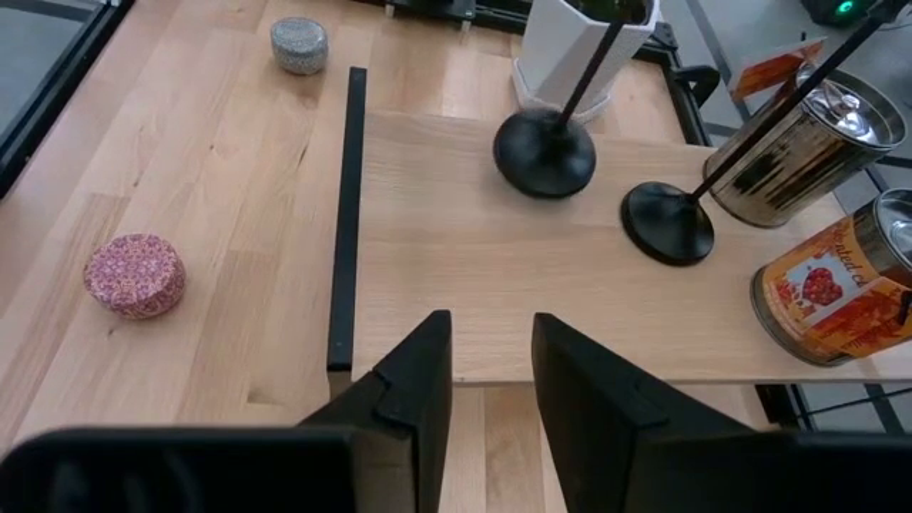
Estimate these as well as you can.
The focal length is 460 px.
fingertip distance (the orange label at [834, 301])	0.251 m
fingertip distance (the pink patterned disc)	0.337 m
